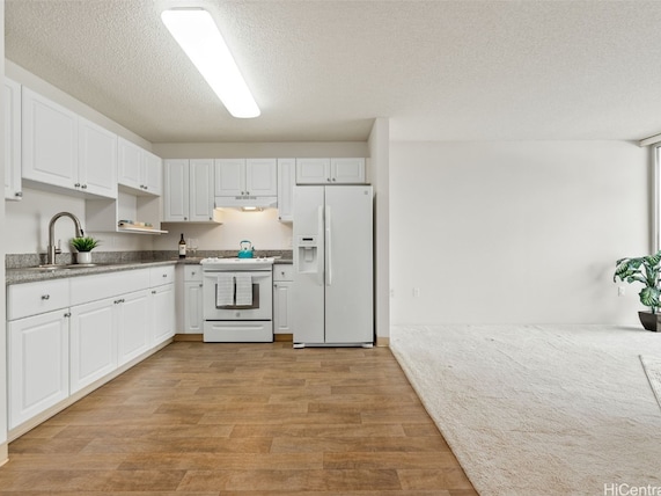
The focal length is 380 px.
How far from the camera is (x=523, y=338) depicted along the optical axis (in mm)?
4468

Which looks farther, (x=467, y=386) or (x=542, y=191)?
(x=542, y=191)

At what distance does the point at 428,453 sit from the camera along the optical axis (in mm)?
1983

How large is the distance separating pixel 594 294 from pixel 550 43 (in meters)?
3.94

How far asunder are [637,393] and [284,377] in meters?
2.65

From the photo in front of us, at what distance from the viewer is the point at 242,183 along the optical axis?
15.8ft

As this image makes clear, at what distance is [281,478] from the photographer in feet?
5.86

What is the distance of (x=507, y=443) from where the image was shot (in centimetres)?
208

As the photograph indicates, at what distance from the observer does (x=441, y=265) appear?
17.4ft

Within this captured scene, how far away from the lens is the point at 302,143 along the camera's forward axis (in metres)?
5.16

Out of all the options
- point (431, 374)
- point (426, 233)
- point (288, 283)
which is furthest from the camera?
point (426, 233)

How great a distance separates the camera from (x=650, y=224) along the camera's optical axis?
17.3 ft

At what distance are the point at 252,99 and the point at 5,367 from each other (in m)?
2.69

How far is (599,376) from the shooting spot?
10.5ft

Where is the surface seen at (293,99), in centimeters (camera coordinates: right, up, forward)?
(-36, 142, 367)

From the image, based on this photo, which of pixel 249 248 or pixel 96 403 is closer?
pixel 96 403

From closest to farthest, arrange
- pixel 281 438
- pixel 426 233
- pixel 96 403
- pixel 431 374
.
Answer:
pixel 281 438
pixel 96 403
pixel 431 374
pixel 426 233

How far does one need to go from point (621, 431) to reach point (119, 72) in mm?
4272

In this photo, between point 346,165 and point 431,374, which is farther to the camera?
point 346,165

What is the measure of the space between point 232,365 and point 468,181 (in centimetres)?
389

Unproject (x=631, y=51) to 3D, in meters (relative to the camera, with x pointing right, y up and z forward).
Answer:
(2.21, 1.44, 2.83)

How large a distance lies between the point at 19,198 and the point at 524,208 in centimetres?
553

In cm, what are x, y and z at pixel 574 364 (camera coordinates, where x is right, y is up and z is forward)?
(223, -106, 351)
